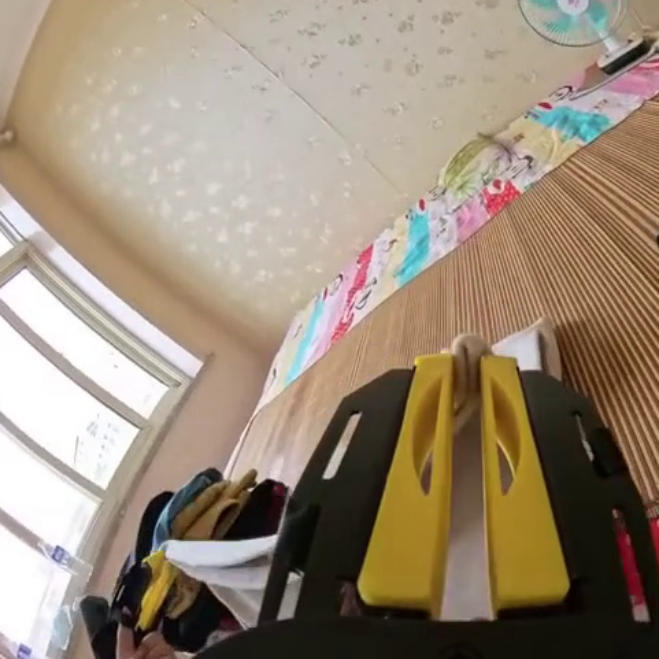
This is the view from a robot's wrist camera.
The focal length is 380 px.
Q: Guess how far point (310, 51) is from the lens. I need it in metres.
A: Roughly 1.609 metres.
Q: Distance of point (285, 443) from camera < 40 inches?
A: No.
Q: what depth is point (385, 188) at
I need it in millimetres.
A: Roughly 1882 millimetres.
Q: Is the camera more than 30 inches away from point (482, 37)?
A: Yes.
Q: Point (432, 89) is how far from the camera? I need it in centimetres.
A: Roughly 155.1 centimetres.
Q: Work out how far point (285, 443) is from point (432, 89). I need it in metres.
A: Roughly 1.591 metres.
